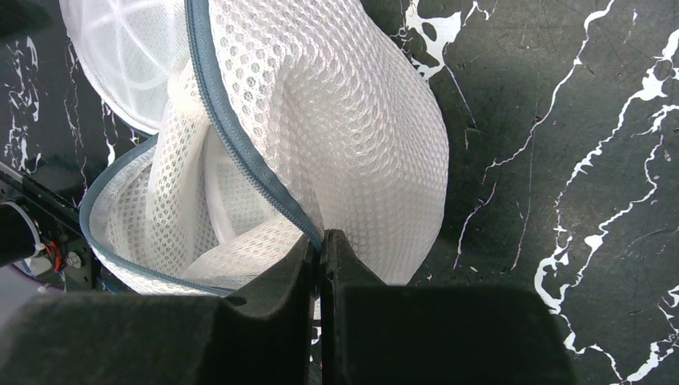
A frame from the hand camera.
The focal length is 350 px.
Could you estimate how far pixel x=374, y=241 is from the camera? 15.8cm.
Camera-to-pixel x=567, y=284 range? 17.2cm.
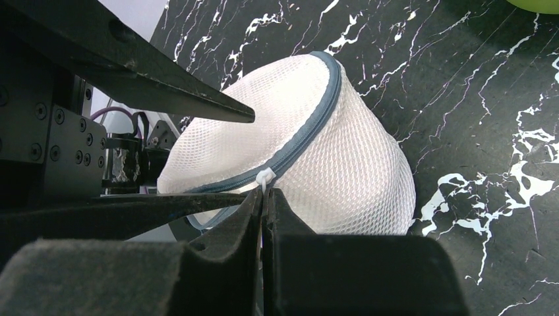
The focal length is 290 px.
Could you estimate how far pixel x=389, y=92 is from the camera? 28.1cm.
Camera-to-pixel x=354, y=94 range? 19.8cm.
